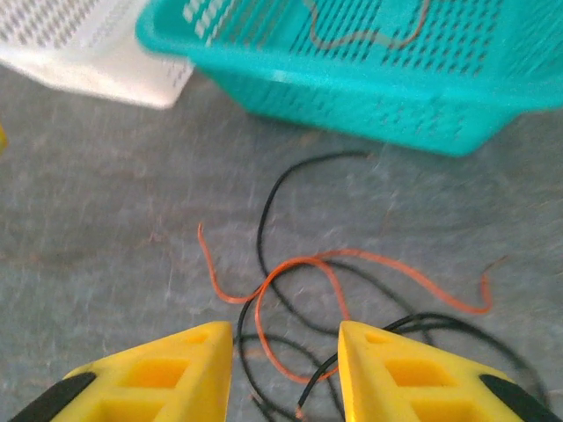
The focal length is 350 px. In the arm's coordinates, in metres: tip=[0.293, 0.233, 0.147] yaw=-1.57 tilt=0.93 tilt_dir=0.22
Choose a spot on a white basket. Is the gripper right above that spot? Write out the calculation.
White basket: at (106, 59)
Spot straight below the gripper: (348, 355)
Error right in the picture ≈ -0.138 m
Error up in the picture ≈ 0.187 m
Picture right, in the arm's axes = (cos(yaw), sin(yaw)) = (cos(-1.57), sin(-1.57)) = (0.001, -1.000)
Picture up, in the arm's axes = (-sin(yaw), cos(yaw)) = (1.000, 0.001)
Move = error right × picture right + error up × picture up = -0.138 × (0.001, -1.000) + 0.187 × (1.000, 0.001) = (0.187, 0.138) m
New position = tip + move = (0.293, 0.233) + (0.187, 0.138) = (0.480, 0.371) m
Distance to move = √(0.187² + 0.138²) = 0.232 m
Lined up (within 0.02 m)? 0.232 ≥ 0.02, so no
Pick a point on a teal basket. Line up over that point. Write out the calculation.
Teal basket: at (481, 65)
Spot straight below the gripper: (348, 355)
Error right in the picture ≈ 0.120 m
Error up in the picture ≈ 0.203 m
Picture right, in the arm's axes = (cos(yaw), sin(yaw)) = (cos(-1.57), sin(-1.57)) = (0.001, -1.000)
Picture up, in the arm's axes = (-sin(yaw), cos(yaw)) = (1.000, 0.001)
Move = error right × picture right + error up × picture up = 0.120 × (0.001, -1.000) + 0.203 × (1.000, 0.001) = (0.203, -0.120) m
New position = tip + move = (0.293, 0.233) + (0.203, -0.120) = (0.496, 0.113) m
Distance to move = √(0.203² + (-0.120)²) = 0.236 m
Lined up before the move (within 0.02 m)? 0.236 ≥ 0.02, so no
